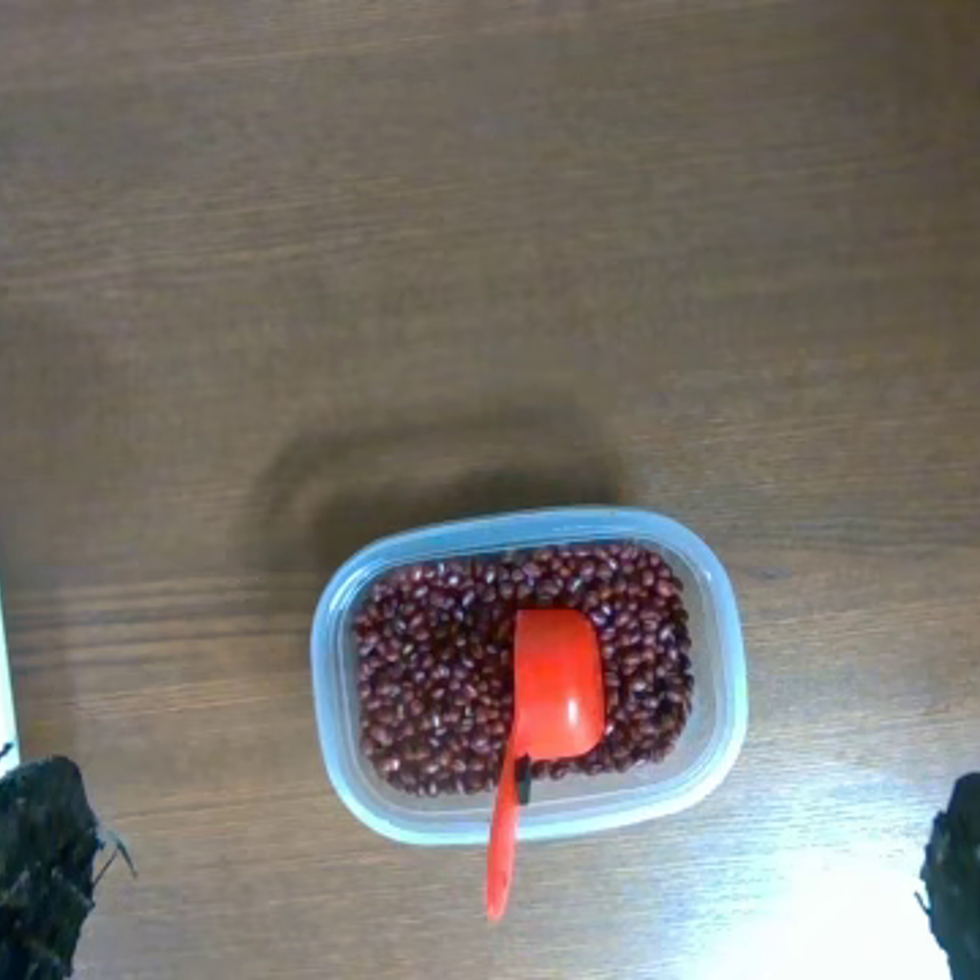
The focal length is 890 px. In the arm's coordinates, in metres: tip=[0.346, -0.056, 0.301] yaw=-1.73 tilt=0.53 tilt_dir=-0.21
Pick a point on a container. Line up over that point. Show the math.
Container: pixel (581, 804)
Where the gripper would land: (506, 642)
Error right in the picture ~ 0.029 m
Error up in the picture ~ -0.059 m
Picture right, in the arm's axes = (cos(yaw), sin(yaw)) = (cos(-1.73), sin(-1.73)) = (-0.159, -0.987)
Picture up, in the arm's axes = (-sin(yaw), cos(yaw)) = (0.987, -0.159)
Move = error right * picture right + error up * picture up = 0.029 * (-0.159, -0.987) + (-0.059) * (0.987, -0.159) = (-0.063, -0.019) m
Goal = tip + move = (0.346, -0.056) + (-0.063, -0.019) = (0.283, -0.075) m
Distance to move = sqrt((-0.063)**2 + (-0.019)**2) = 0.066 m
Lined up before moving (within 0.02 m)? 0.066 >= 0.02, so no
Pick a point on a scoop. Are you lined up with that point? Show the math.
Scoop: pixel (559, 662)
Where the gripper would land: (506, 642)
Error right in the picture ~ 0.019 m
Error up in the picture ~ -0.006 m
Picture right, in the arm's axes = (cos(yaw), sin(yaw)) = (cos(-1.73), sin(-1.73)) = (-0.159, -0.987)
Picture up, in the arm's axes = (-sin(yaw), cos(yaw)) = (0.987, -0.159)
Move = error right * picture right + error up * picture up = 0.019 * (-0.159, -0.987) + (-0.006) * (0.987, -0.159) = (-0.009, -0.018) m
Goal = tip + move = (0.346, -0.056) + (-0.009, -0.018) = (0.337, -0.074) m
Distance to move = sqrt((-0.009)**2 + (-0.018)**2) = 0.02012 m
Lined up (within 0.02 m)? 0.02012 >= 0.02, so no
